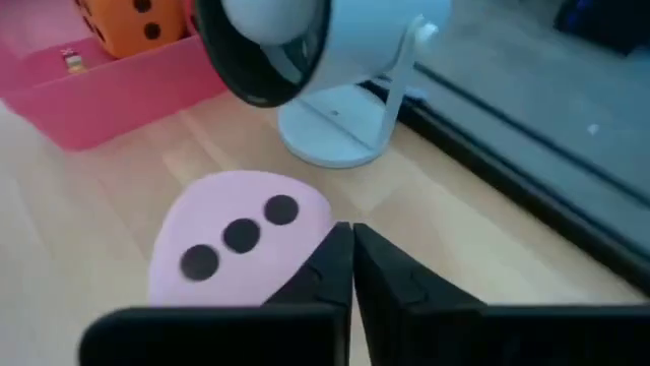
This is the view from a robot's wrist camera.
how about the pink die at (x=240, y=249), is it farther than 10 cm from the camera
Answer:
yes
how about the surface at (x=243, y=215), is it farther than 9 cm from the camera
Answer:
yes
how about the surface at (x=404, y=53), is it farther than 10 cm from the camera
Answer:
yes
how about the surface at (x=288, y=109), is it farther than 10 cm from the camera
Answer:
yes
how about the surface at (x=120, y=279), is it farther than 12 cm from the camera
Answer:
yes
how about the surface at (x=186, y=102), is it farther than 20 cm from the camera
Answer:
yes
